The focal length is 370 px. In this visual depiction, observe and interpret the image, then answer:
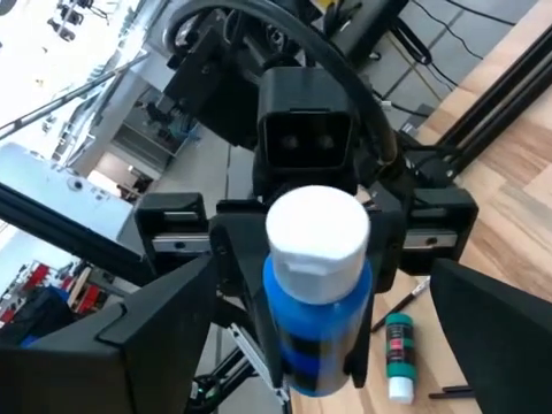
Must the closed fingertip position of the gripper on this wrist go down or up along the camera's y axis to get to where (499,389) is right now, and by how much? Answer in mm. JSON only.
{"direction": "down", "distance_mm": 19}

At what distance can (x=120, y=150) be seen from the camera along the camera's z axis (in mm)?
4759

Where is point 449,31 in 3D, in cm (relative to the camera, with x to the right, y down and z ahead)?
(117.9, -119.4, 248.7)

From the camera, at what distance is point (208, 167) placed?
4746mm

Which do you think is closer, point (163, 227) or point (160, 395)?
point (160, 395)

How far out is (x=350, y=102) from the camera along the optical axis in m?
0.172

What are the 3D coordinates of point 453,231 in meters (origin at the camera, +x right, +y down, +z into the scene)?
(0.098, 0.014, 0.202)

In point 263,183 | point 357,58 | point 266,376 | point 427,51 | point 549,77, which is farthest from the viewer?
point 427,51

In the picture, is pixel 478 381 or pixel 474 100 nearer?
pixel 478 381

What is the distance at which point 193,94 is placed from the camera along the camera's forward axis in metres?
0.233

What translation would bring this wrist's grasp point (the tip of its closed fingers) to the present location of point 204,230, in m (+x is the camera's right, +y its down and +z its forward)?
(-0.055, -0.006, 0.103)

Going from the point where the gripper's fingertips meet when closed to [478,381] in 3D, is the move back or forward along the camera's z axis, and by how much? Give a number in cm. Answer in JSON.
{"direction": "back", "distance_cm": 2.6}

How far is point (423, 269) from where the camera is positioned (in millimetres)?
222

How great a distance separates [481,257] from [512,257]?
38mm

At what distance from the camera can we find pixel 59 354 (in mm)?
45

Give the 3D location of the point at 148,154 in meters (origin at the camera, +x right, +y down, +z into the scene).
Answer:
(-1.643, -0.677, 4.903)

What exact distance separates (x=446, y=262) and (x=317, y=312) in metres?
0.038

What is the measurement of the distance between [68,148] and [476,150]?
15.236 ft

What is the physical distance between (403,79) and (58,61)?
3.492 metres

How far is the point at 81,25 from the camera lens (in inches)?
157.63

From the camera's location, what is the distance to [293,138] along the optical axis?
0.598 feet

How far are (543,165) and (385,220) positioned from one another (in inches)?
15.11

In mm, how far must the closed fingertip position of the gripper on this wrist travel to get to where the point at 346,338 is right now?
24

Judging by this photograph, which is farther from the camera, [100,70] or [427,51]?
[100,70]

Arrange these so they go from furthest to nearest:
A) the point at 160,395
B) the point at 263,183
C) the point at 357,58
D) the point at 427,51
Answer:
the point at 427,51 → the point at 357,58 → the point at 263,183 → the point at 160,395

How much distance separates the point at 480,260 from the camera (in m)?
0.444

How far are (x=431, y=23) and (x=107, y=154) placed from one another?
12.624 ft
